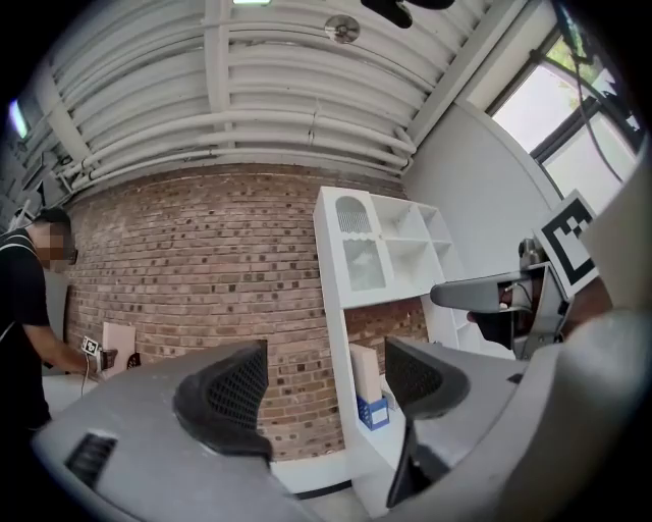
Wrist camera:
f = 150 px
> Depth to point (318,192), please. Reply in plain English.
In camera coordinates, point (318,192) has a depth of 1237 millimeters.
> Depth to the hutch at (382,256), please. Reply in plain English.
In camera coordinates, the hutch at (382,256) has a depth of 743 millimeters.
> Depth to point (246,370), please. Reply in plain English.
In camera coordinates, point (246,370) has a depth of 61 millimeters.
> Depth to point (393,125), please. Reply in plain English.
In camera coordinates, point (393,125) has a depth of 1303 millimeters.
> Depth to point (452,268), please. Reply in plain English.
In camera coordinates, point (452,268) has a depth of 979 millimeters.
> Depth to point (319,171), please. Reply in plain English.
In camera coordinates, point (319,171) has a depth of 1352 millimeters.
